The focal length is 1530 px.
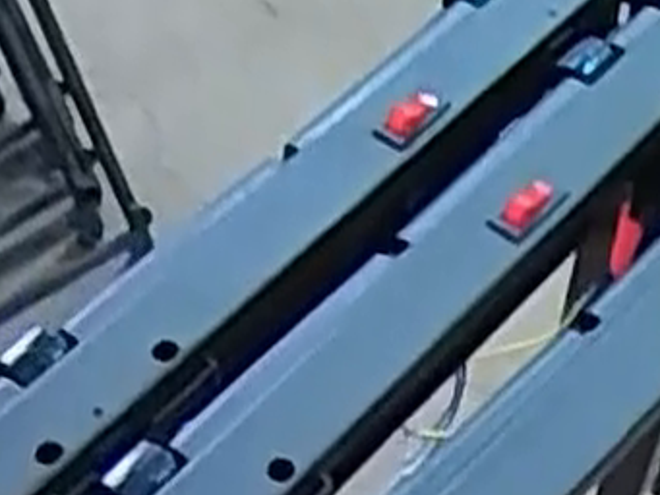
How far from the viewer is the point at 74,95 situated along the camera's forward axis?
2040 mm

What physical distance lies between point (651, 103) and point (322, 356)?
153 millimetres

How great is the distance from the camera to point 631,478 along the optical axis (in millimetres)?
777

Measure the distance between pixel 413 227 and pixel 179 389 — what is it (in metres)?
0.096

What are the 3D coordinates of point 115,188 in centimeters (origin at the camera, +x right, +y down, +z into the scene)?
(-26.9, -7.3, 197.8)

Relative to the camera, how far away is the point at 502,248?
51.4 cm

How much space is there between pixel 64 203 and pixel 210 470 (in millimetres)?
1600

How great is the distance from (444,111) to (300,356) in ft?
0.393

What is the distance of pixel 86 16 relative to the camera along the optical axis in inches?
104.65

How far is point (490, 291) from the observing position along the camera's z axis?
1.666ft

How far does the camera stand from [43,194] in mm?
2072

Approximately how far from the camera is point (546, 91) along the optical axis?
56.9 centimetres

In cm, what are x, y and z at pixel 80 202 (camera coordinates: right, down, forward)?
(-32.0, -5.7, 202.7)

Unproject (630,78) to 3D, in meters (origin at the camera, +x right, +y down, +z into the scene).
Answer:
(0.110, -0.062, 0.561)

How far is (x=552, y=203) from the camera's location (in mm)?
516

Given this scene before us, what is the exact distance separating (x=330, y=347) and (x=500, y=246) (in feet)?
0.223

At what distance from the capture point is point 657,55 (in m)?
0.567

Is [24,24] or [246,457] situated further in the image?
[24,24]

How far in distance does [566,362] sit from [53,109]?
5.386 ft
